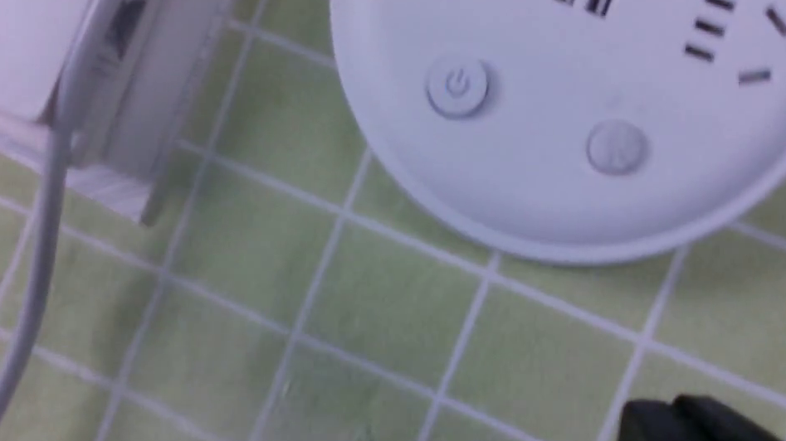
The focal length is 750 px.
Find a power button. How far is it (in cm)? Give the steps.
Pixel: (459, 83)
Edge pixels: (457, 55), (457, 118)
Size in pixels = 118 - 55 = 63 px
Physical size ~ 1.5 cm
Depth = focal length * physical size / size in pixels = 750 * 1.5 / 63 = 17.9 cm
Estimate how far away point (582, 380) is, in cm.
22.1
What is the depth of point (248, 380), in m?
0.233
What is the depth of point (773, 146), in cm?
18.5
